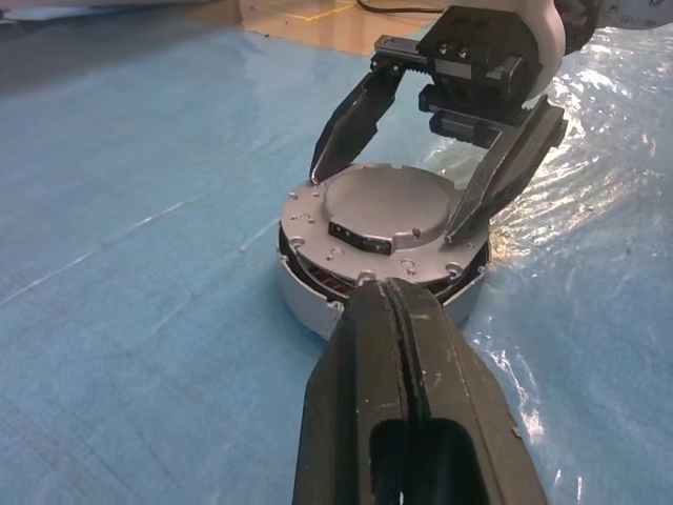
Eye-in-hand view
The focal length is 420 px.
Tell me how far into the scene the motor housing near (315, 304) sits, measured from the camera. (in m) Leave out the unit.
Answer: 0.163
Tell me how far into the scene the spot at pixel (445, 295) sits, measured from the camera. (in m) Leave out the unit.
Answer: 0.157
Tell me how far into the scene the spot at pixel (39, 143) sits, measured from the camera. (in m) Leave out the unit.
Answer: 0.314
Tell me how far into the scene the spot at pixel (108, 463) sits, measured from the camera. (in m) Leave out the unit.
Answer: 0.141
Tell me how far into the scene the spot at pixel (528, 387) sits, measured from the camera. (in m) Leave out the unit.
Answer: 0.168
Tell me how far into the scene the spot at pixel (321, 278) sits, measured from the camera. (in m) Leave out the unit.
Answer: 0.164
